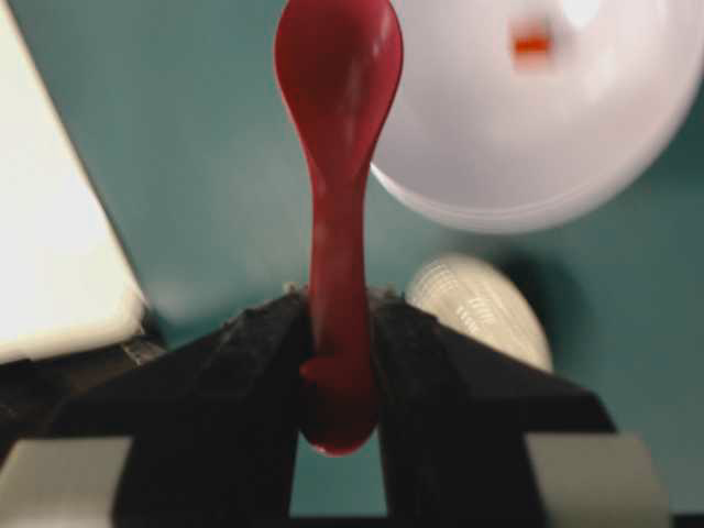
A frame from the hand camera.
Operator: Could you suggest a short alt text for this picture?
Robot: Gripper holding a red spoon near a white bowl
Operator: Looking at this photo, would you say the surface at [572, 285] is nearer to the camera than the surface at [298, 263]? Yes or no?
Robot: yes
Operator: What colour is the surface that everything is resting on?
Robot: The surface is a dark teal green.
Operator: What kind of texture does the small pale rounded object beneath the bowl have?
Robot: It has a ridged surface with fine parallel lines.
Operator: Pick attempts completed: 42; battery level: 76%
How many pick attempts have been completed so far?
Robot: So far, 42 pick attempts have been completed.
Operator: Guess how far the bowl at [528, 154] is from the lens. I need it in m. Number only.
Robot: 0.330
